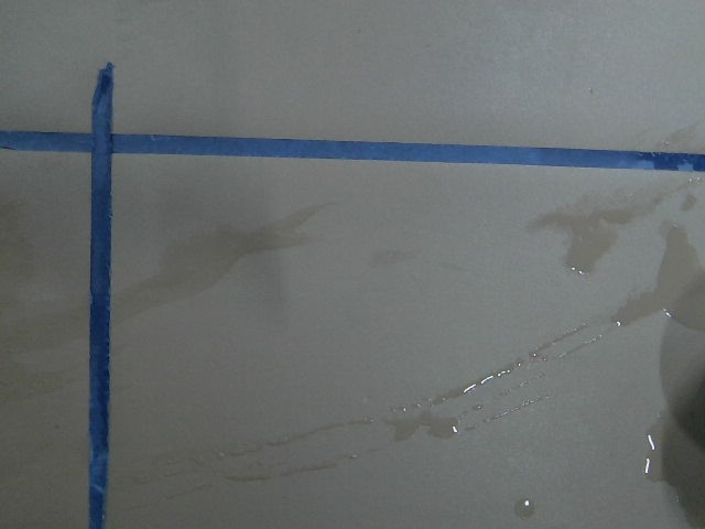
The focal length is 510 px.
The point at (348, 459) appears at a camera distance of 282 millimetres.
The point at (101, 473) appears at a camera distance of 269 millimetres.
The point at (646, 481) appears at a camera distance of 299 millimetres.
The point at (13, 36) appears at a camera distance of 263 millimetres.
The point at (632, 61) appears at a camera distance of 296 millimetres.
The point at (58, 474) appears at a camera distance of 266 millimetres.
